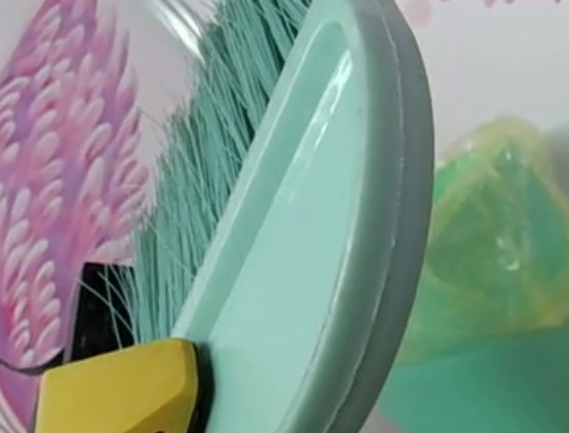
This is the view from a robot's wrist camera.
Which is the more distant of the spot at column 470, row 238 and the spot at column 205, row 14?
The spot at column 205, row 14.
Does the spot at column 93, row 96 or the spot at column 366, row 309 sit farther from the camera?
The spot at column 93, row 96.
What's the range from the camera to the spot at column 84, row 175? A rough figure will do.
80 centimeters.
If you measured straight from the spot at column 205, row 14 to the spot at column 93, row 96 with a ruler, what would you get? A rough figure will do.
19 centimeters.
